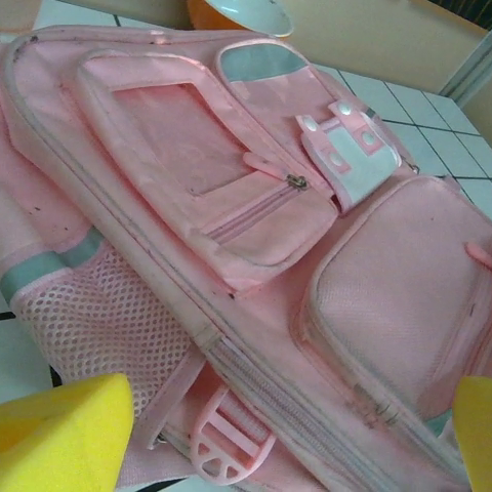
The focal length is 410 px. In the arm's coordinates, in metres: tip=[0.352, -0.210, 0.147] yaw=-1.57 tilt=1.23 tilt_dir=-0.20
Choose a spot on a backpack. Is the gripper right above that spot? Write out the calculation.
Backpack: pixel (200, 222)
Spot straight below the gripper: (187, 468)
Offset right in the picture ≈ -0.015 m (as if seen from straight overhead; perspective puts the point's pixel right of the landing spot)
Offset up in the picture ≈ 0.106 m
Picture right, in the arm's axes = (cos(yaw), sin(yaw)) = (cos(-1.57), sin(-1.57)) = (0.001, -1.000)
Picture up, in the arm's axes = (-sin(yaw), cos(yaw)) = (1.000, 0.001)
Move = offset right × picture right + offset up × picture up = -0.015 × (0.001, -1.000) + 0.106 × (1.000, 0.001) = (0.106, 0.015) m
Goal = tip + move = (0.352, -0.210) + (0.106, 0.015) = (0.458, -0.195) m
Distance to move = √(0.106² + 0.015²) = 0.107 m
Lined up (within 0.02 m)? 0.107 ≥ 0.02, so no
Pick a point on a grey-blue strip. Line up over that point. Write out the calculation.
Grey-blue strip: pixel (47, 261)
Spot straight below the gripper: (187, 468)
Offset right in the picture ≈ -0.072 m
Offset up in the picture ≈ 0.072 m
Picture right, in the arm's axes = (cos(yaw), sin(yaw)) = (cos(-1.57), sin(-1.57)) = (0.001, -1.000)
Picture up, in the arm's axes = (-sin(yaw), cos(yaw)) = (1.000, 0.001)
Move = offset right × picture right + offset up × picture up = -0.072 × (0.001, -1.000) + 0.072 × (1.000, 0.001) = (0.072, 0.072) m
Goal = tip + move = (0.352, -0.210) + (0.072, 0.072) = (0.424, -0.138) m
Distance to move = √(0.072² + 0.072²) = 0.102 m
Lined up before moving (within 0.02 m)? 0.102 ≥ 0.02, so no
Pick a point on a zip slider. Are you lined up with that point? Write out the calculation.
Zip slider: pixel (298, 181)
Spot straight below the gripper: (187, 468)
Offset right in the picture ≈ 0.043 m
Offset up in the picture ≈ 0.173 m
Picture right, in the arm's axes = (cos(yaw), sin(yaw)) = (cos(-1.57), sin(-1.57)) = (0.001, -1.000)
Picture up, in the arm's axes = (-sin(yaw), cos(yaw)) = (1.000, 0.001)
Move = offset right × picture right + offset up × picture up = 0.043 × (0.001, -1.000) + 0.173 × (1.000, 0.001) = (0.173, -0.043) m
Goal = tip + move = (0.352, -0.210) + (0.173, -0.043) = (0.525, -0.253) m
Distance to move = √(0.173² + (-0.043)²) = 0.178 m
Lined up (within 0.02 m)? 0.178 ≥ 0.02, so no
